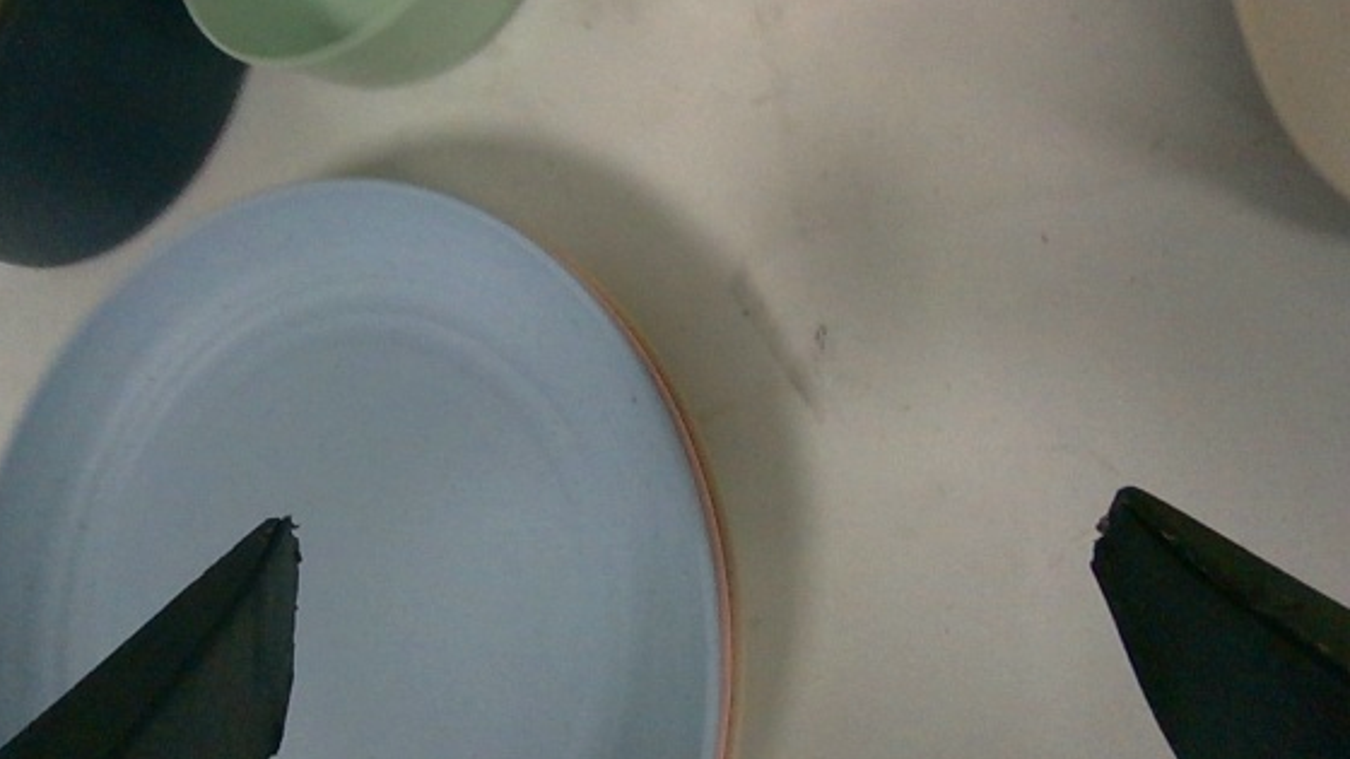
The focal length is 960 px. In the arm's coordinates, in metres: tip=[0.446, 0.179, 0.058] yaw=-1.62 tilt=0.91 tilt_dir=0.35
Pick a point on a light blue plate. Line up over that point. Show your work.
Light blue plate: at (355, 357)
Where the gripper would land: (877, 565)
Offset right in the picture ≈ -0.140 m
Offset up in the picture ≈ 0.058 m
Picture right, in the arm's axes = (cos(yaw), sin(yaw)) = (cos(-1.62), sin(-1.62)) = (-0.049, -0.999)
Picture up, in the arm's axes = (-sin(yaw), cos(yaw)) = (0.999, -0.049)
Move = offset right · picture right + offset up · picture up = -0.140 · (-0.049, -0.999) + 0.058 · (0.999, -0.049) = (0.065, 0.137) m
Goal = tip + move = (0.446, 0.179) + (0.065, 0.137) = (0.511, 0.316) m
Distance to move = √(0.065² + 0.137²) = 0.152 m
Lined up before the move (within 0.02 m)? 0.152 ≥ 0.02, so no
